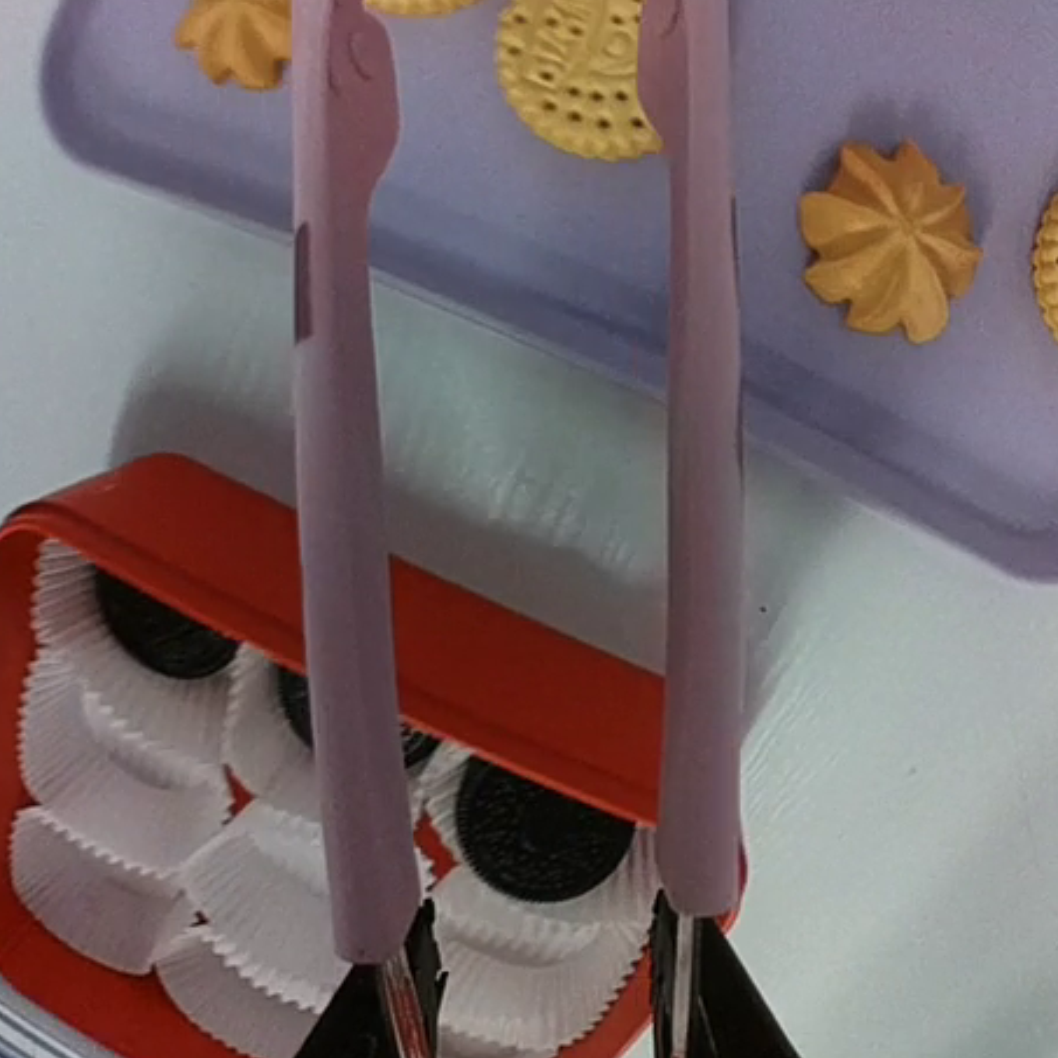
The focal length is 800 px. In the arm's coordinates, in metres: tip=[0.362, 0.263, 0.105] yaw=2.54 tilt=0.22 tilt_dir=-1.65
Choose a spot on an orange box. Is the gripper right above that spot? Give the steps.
Orange box: pixel (493, 680)
Where the gripper would land: (584, 656)
Error right in the picture: about -0.017 m
Error up in the picture: about 0.002 m
Picture right, in the arm's axes = (cos(yaw), sin(yaw)) = (cos(2.54), sin(2.54)) = (-0.824, 0.566)
Picture up, in the arm's axes = (-sin(yaw), cos(yaw)) = (-0.566, -0.824)
Move = error right * picture right + error up * picture up = -0.017 * (-0.824, 0.566) + 0.002 * (-0.566, -0.824) = (0.013, -0.011) m
Target = tip + move = (0.362, 0.263) + (0.013, -0.011) = (0.375, 0.252) m
Length of the move = sqrt(0.013^2 + (-0.011)^2) = 0.017 m
Lined up (within 0.02 m)? 0.017 < 0.02, so yes
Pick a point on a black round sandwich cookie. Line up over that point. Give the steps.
Black round sandwich cookie: pixel (533, 844)
Where the gripper would land: (584, 656)
Error right in the picture: about -0.011 m
Error up in the picture: about -0.049 m
Picture right, in the arm's axes = (cos(yaw), sin(yaw)) = (cos(2.54), sin(2.54)) = (-0.824, 0.566)
Picture up, in the arm's axes = (-sin(yaw), cos(yaw)) = (-0.566, -0.824)
Move = error right * picture right + error up * picture up = -0.011 * (-0.824, 0.566) + (-0.049) * (-0.566, -0.824) = (0.037, 0.034) m
Target = tip + move = (0.362, 0.263) + (0.037, 0.034) = (0.399, 0.297) m
Length of the move = sqrt(0.037^2 + 0.034^2) = 0.050 m
Lined up already (within 0.02 m)? 0.050 >= 0.02, so no
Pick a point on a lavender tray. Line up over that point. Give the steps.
Lavender tray: pixel (1033, 78)
Where the gripper would land: (584, 656)
Error right in the picture: about 0.107 m
Error up in the picture: about 0.136 m
Picture right, in the arm's axes = (cos(yaw), sin(yaw)) = (cos(2.54), sin(2.54)) = (-0.824, 0.566)
Picture up, in the arm's axes = (-sin(yaw), cos(yaw)) = (-0.566, -0.824)
Move = error right * picture right + error up * picture up = 0.107 * (-0.824, 0.566) + 0.136 * (-0.566, -0.824) = (-0.165, -0.052) m
Target = tip + move = (0.362, 0.263) + (-0.165, -0.052) = (0.197, 0.211) m
Length of the move = sqrt((-0.165)^2 + (-0.052)^2) = 0.173 m
Lined up already (within 0.02 m)? 0.173 >= 0.02, so no
